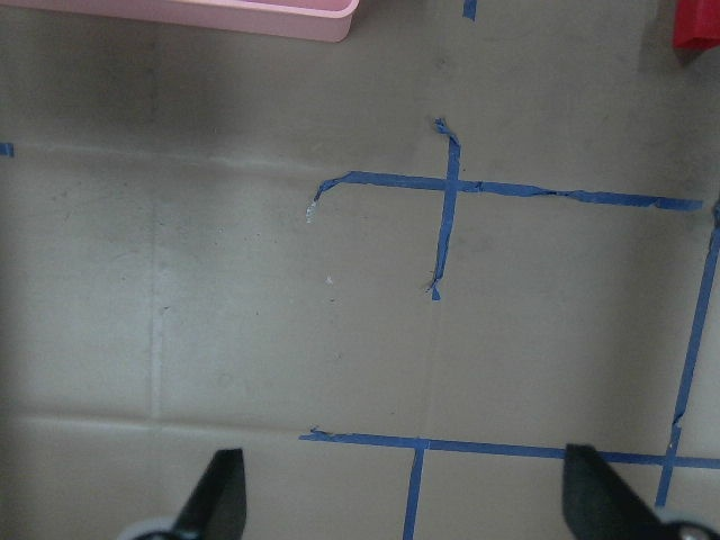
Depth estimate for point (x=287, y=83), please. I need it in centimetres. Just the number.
42.7

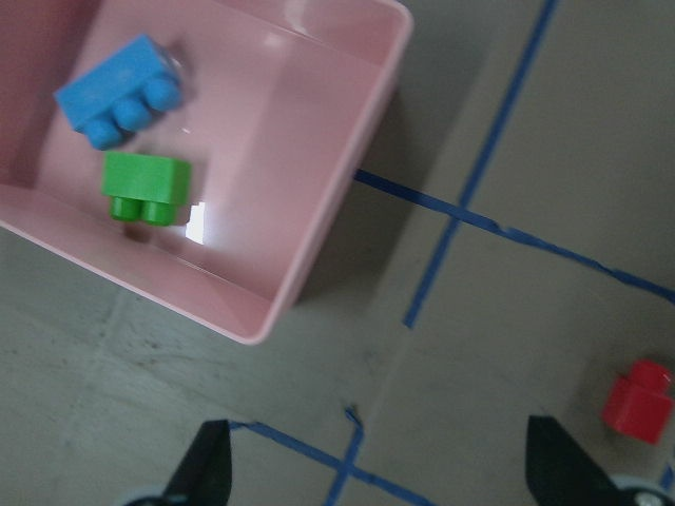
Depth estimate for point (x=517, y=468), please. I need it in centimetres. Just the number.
41.6

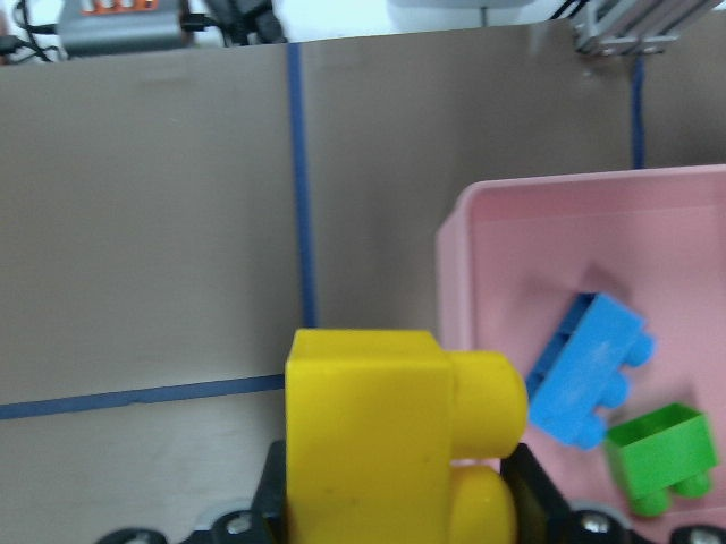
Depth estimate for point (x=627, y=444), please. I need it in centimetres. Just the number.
35.8

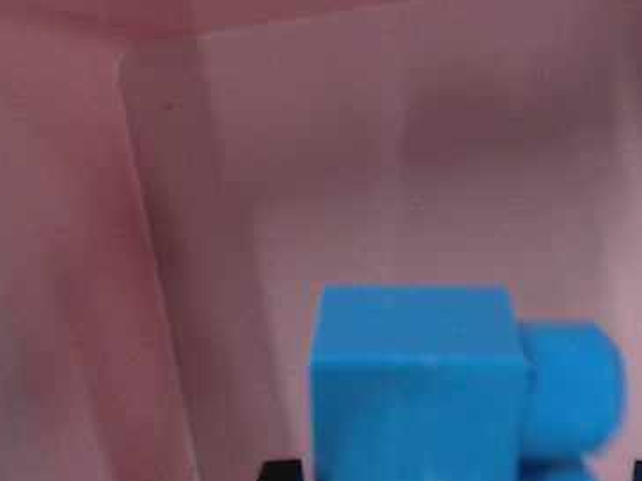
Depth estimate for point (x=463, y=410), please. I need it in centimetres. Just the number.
14.8

